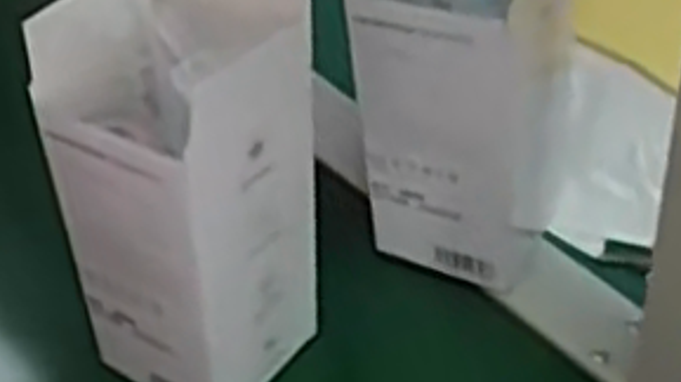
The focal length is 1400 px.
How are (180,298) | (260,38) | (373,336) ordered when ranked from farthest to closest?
(373,336) → (180,298) → (260,38)

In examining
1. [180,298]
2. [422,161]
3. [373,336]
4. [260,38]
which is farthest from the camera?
[373,336]

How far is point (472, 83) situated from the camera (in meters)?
0.599

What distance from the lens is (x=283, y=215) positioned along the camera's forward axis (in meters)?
0.581

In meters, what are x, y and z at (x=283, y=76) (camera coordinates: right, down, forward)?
(-0.021, -0.043, 0.531)

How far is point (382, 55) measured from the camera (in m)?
0.603

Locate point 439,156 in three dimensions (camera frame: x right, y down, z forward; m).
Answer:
(0.045, -0.015, 0.632)

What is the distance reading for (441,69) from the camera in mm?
598

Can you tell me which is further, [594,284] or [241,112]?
[594,284]

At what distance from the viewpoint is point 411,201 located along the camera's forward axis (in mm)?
660

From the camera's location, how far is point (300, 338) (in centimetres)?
63.4

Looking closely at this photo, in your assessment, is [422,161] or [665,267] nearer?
[665,267]

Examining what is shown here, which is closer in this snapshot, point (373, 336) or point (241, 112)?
point (241, 112)

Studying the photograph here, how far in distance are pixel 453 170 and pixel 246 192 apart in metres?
0.119

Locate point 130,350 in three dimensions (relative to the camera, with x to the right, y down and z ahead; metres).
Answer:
(-0.092, 0.070, 0.627)

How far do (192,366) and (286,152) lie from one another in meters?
0.110

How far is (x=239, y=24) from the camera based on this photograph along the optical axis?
20.72 inches

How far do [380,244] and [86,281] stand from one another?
15.2cm

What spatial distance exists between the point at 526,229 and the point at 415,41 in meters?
0.146

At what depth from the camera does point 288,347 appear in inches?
25.01

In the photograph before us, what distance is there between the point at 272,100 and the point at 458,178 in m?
0.133

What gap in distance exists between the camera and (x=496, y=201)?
0.652 m

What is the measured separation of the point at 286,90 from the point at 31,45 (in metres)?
0.098
